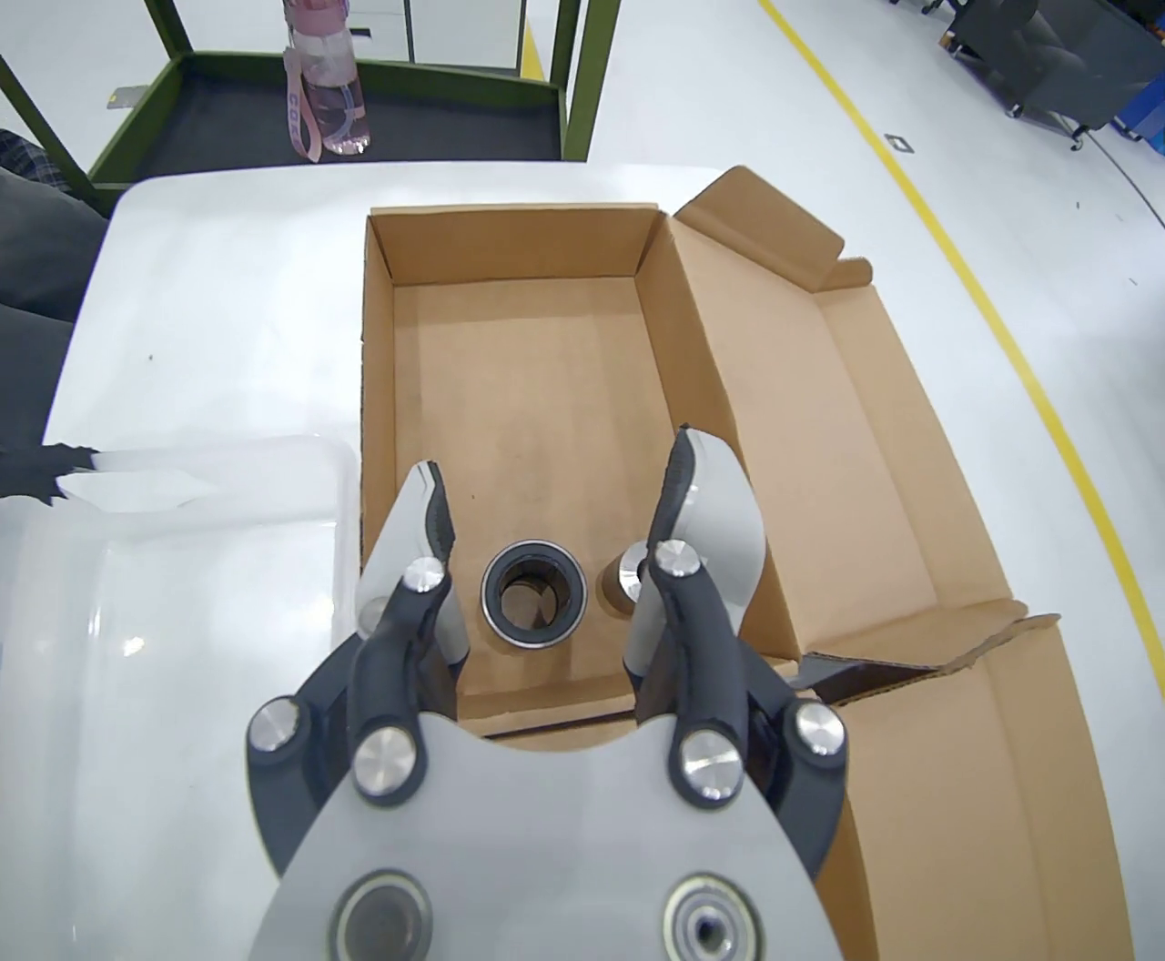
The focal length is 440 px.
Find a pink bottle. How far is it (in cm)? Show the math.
Position in the image: (319, 100)
Endpoints: (286, 83), (358, 72)
Size in the image = √((358 - 286)² + (83 - 72)²) = 73 px
Physical size ≈ 10.1 cm
Distance from the camera = focal length × physical size / size in the image = 440 × 10.1 / 73 = 60.9 cm
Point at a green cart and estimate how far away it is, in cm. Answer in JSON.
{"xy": [455, 131], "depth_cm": 69.2}
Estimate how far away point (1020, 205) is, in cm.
173.6
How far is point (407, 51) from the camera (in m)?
1.38
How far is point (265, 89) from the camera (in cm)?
68.6
